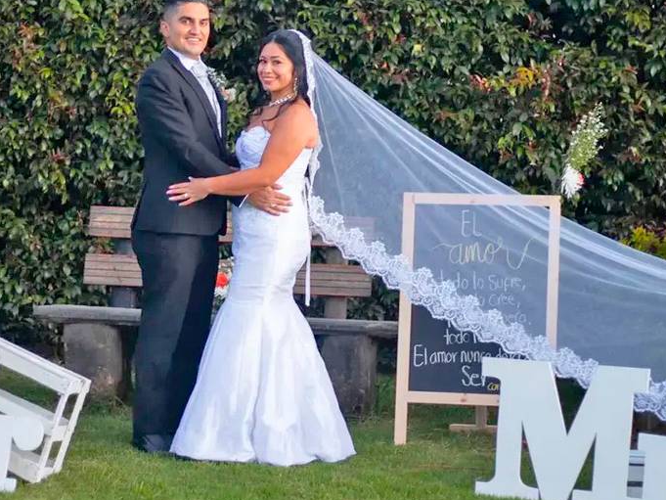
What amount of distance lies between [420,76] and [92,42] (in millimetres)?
1986

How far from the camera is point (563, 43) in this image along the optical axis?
309 inches

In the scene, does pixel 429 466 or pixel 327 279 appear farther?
pixel 327 279

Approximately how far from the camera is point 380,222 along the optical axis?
6043 mm

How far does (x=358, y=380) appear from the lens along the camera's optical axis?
6.99 meters

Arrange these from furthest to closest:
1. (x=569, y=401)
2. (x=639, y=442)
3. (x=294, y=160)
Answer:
(x=569, y=401)
(x=294, y=160)
(x=639, y=442)

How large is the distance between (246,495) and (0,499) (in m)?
0.93

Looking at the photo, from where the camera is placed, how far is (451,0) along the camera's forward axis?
773 centimetres

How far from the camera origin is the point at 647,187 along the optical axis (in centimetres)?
777

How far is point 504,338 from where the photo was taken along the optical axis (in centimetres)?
593

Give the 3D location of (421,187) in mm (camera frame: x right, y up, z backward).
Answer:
(419, 295, -6085)

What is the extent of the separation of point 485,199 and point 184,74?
1.49 metres

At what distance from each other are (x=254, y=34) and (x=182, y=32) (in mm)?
2108

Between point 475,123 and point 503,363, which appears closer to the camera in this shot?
point 503,363

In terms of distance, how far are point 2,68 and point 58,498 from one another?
12.3 ft

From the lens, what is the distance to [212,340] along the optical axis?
5800 mm

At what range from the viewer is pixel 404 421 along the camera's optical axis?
625 cm

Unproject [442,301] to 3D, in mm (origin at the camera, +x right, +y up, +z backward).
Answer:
(507, -240, -5987)

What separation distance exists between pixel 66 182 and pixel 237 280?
2479mm

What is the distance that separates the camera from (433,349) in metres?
6.33

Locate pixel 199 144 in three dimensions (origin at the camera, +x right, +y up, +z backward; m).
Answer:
(-0.60, 0.47, -5.74)

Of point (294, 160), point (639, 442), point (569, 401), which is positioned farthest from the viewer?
point (569, 401)
